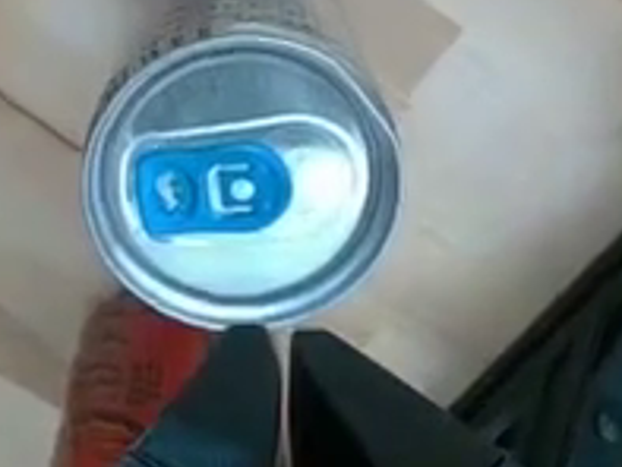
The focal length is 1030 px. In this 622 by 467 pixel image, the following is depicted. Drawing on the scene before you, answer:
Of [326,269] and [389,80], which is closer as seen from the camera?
[326,269]

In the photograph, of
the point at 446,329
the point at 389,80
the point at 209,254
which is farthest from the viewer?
the point at 446,329

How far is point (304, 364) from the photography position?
9.6 centimetres

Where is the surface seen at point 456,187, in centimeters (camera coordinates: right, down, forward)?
(4.3, -1.4, 31.9)

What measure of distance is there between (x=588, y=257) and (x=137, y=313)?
143 mm

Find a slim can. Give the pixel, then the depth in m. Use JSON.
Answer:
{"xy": [241, 190], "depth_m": 0.168}

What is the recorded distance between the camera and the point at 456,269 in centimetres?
33.2

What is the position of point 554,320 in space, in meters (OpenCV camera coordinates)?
(0.076, 0.027, 0.336)

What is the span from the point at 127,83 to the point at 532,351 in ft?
0.702

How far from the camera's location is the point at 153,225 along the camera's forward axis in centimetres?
16.9

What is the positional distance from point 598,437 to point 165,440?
9.82 inches

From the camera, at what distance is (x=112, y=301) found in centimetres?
32.0

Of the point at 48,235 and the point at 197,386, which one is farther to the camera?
the point at 48,235

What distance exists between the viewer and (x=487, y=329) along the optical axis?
0.342m

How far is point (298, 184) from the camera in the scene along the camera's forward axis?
0.556ft

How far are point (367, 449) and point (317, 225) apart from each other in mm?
97

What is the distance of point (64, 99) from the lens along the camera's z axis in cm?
29.6

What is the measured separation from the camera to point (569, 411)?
1.025 feet
